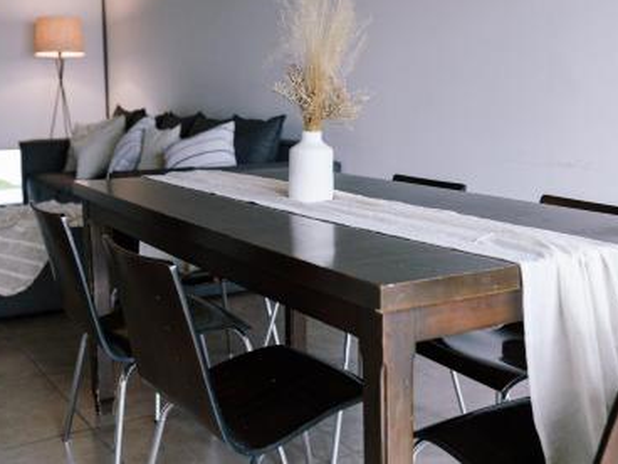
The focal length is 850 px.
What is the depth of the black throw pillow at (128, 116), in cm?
651.6
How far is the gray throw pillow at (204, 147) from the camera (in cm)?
468.4
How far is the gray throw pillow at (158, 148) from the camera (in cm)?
530.1
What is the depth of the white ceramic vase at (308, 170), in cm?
241.2
